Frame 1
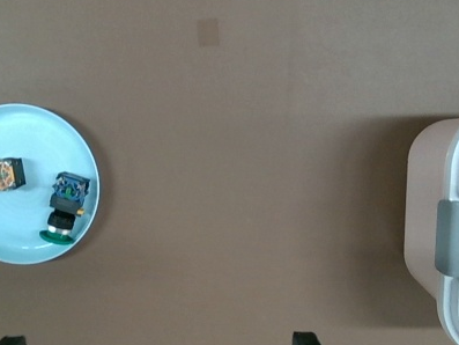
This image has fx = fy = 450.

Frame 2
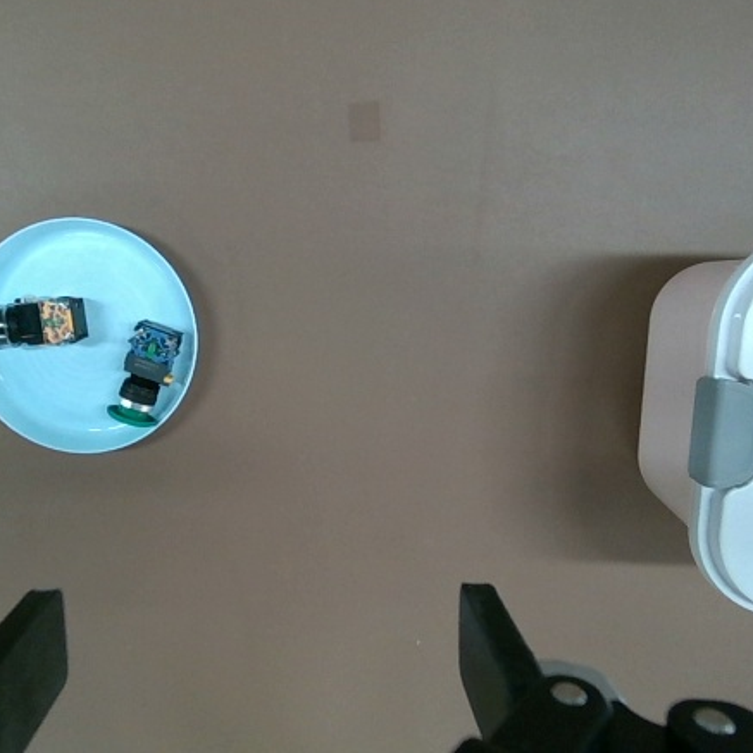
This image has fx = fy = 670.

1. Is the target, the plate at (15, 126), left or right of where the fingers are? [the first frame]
left
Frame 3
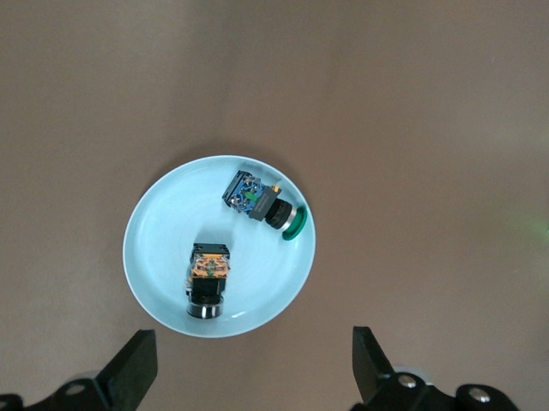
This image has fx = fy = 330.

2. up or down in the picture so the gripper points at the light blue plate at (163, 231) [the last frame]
up
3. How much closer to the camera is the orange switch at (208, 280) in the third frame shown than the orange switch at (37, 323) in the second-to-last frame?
19.5 cm
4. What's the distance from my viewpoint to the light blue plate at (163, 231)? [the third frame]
31.4 cm
